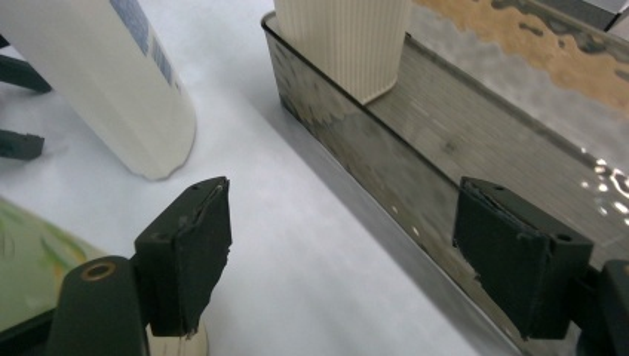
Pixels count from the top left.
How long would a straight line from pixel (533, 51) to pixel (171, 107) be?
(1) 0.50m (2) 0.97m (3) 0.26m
(3)

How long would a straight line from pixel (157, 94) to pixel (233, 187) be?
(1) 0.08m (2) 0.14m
(1)

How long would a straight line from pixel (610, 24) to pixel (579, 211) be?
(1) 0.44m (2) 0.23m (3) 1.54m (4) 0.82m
(3)

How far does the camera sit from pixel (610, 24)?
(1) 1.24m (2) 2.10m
(1)

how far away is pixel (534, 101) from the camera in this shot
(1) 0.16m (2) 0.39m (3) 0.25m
(3)

